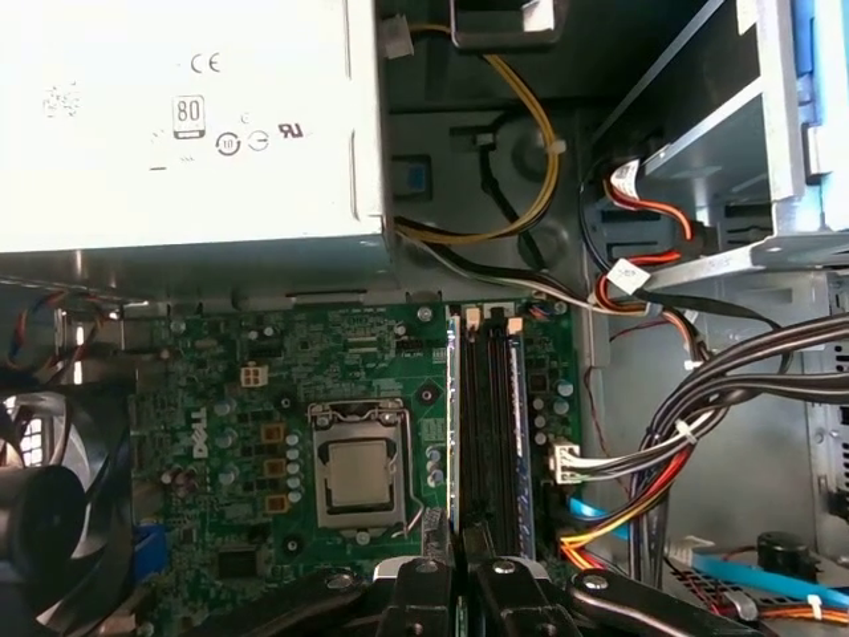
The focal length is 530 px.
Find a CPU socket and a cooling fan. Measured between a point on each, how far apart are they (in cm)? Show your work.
CPU socket: pixel (358, 434), depth ≈ 27.7 cm
Cooling fan: pixel (66, 520), depth ≈ 18.7 cm
Gap across the image ≈ 9.5 cm
Depth gap = 27.7 - 18.7 = 9.0 cm
Straight-line distance = √(gap across the image² + depth gap²) = √(9.5² + 9.0²) = 13.1 cm
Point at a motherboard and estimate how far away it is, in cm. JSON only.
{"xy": [289, 434], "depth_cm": 27.9}
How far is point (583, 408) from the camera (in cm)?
29.3
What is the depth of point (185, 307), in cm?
28.7
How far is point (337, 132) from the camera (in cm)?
14.2
